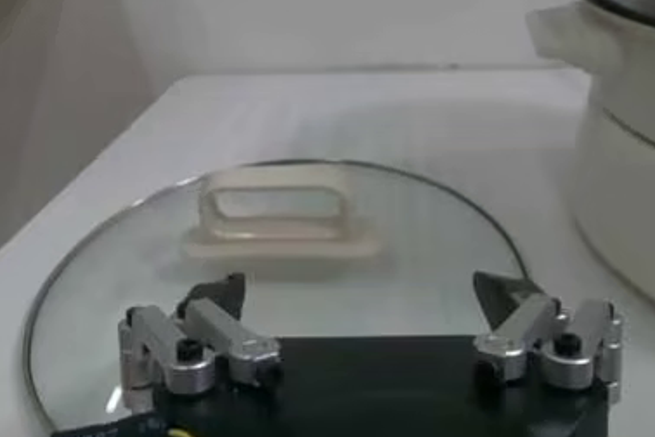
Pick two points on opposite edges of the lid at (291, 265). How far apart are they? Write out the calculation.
Actual span ≈ 28.4 cm
Edge pixels: (26, 328), (491, 218)
Span in pixels = sqrt((491 - 26)^2 + (328 - 218)^2) = 478 px
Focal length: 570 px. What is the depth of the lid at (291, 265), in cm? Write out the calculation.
Depth = focal length * actual span / span in pixels = 570 * 28.4 / 478 = 33.9 cm
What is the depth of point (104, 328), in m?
0.31
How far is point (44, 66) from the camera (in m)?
0.71
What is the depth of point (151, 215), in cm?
40.5
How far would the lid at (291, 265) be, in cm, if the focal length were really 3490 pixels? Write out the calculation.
Depth = focal length * actual span / span in pixels = 3490 * 28.4 / 478 = 207.4 cm
